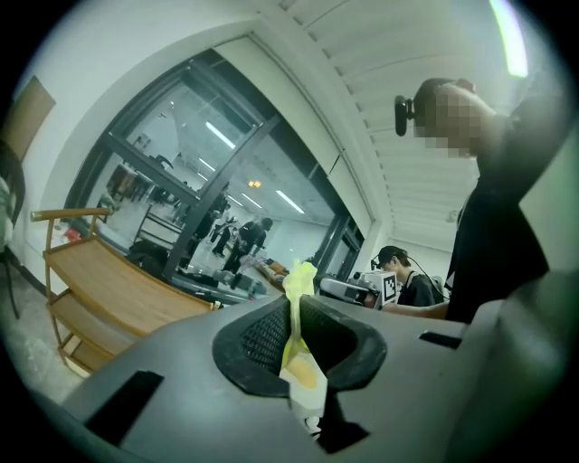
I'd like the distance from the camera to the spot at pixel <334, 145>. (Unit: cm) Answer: 150.4 cm.
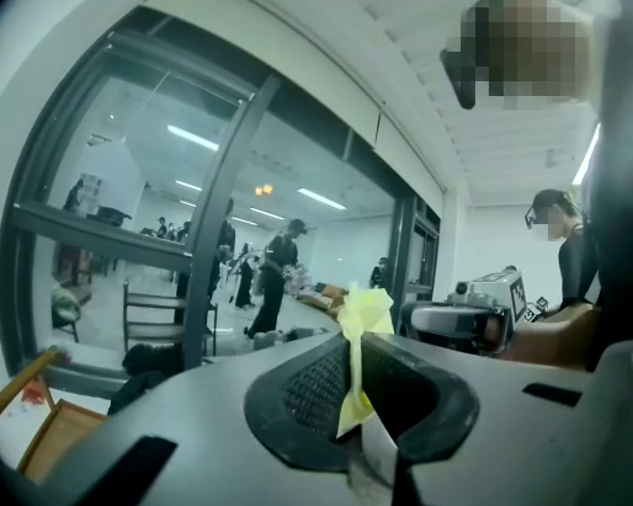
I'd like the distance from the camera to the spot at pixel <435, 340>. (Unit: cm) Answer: 19.2 cm.
